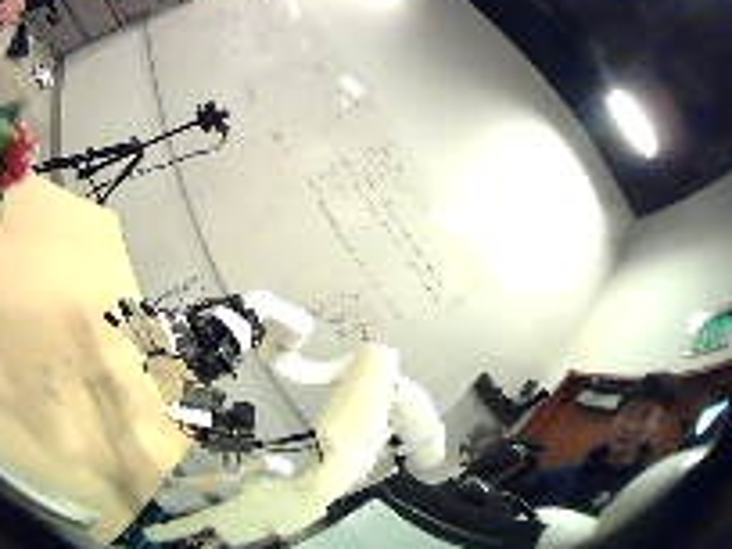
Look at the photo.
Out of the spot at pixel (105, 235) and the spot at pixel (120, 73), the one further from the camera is the spot at pixel (120, 73).
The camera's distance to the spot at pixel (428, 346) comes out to 1.45 meters.
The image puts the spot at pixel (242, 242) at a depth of 1.25 meters.
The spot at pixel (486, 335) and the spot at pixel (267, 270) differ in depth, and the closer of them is the spot at pixel (267, 270).
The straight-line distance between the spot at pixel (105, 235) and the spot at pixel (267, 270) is 0.71 meters.
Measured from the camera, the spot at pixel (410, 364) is 1.45 meters away.
